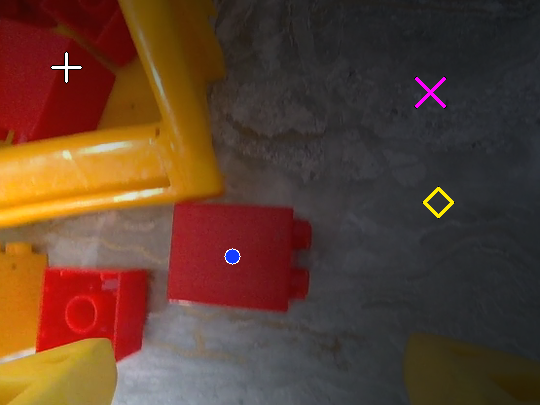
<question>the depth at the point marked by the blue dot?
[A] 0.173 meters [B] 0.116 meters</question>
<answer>B</answer>
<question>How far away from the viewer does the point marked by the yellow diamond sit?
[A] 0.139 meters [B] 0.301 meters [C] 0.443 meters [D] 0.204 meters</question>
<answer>A</answer>
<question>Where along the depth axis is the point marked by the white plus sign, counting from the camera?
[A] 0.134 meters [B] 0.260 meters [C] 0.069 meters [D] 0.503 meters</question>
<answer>A</answer>
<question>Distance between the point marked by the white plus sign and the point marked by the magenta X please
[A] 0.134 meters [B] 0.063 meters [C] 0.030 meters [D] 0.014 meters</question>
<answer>A</answer>
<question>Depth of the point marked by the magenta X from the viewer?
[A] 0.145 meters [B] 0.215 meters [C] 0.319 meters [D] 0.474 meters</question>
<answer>A</answer>
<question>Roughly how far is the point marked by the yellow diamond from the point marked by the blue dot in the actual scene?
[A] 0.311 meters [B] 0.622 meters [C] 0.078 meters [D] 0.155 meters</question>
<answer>C</answer>
